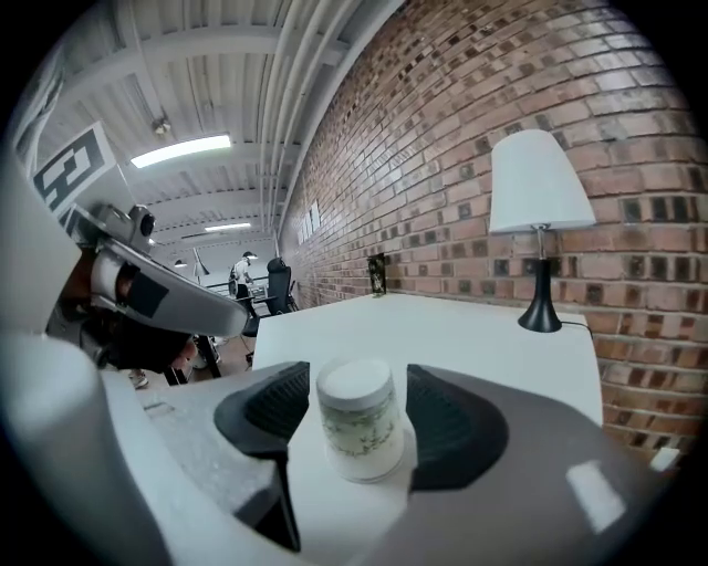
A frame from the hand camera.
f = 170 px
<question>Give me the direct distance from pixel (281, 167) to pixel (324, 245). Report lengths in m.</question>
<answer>~1.73 m</answer>
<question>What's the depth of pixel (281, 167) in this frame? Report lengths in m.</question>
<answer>~2.17 m</answer>
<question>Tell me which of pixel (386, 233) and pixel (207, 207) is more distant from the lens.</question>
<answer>pixel (207, 207)</answer>
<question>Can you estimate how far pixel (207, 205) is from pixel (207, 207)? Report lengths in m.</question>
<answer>~0.05 m</answer>
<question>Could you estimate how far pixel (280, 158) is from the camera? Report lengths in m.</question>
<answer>~1.96 m</answer>
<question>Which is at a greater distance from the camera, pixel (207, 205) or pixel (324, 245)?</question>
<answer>pixel (207, 205)</answer>
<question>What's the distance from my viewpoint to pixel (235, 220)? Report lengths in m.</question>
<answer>~4.08 m</answer>
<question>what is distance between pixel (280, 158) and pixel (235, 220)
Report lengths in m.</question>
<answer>~3.21 m</answer>
